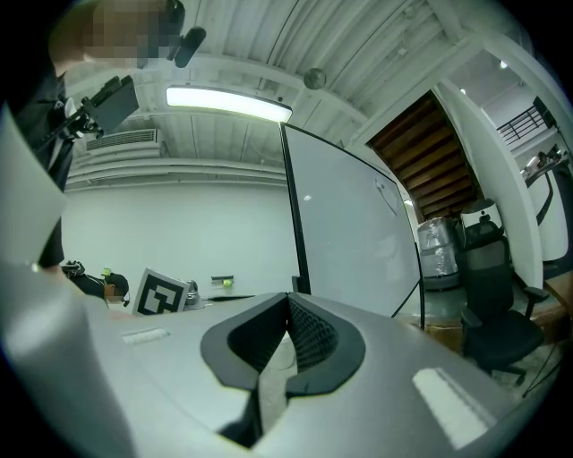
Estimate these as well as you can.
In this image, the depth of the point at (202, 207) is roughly 1.87 m.
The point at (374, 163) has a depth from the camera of 2.01 m.
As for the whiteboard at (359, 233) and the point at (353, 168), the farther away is the point at (353, 168).
